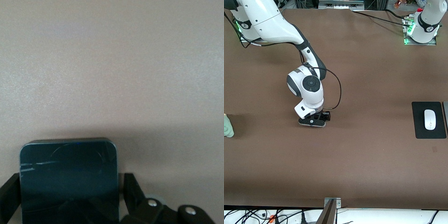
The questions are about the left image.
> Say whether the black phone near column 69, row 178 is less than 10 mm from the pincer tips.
No
